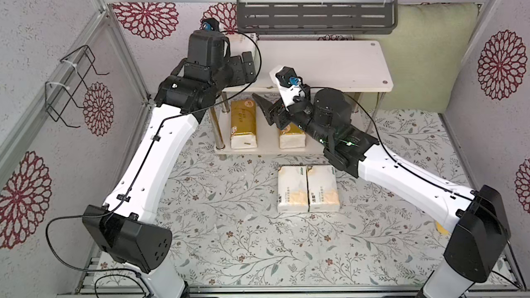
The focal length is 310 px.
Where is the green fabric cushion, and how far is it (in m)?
(421, 56), 1.001 m
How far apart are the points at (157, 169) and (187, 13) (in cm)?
71.1
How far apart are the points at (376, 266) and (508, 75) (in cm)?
67.6
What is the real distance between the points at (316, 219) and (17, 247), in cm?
72.3
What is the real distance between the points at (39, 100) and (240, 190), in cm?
57.3
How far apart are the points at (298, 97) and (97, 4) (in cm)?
74.5
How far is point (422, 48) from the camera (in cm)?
99.0
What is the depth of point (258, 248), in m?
0.86
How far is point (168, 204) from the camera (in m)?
0.95
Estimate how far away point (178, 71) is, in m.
0.56
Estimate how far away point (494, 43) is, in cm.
96.6
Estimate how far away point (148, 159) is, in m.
0.46
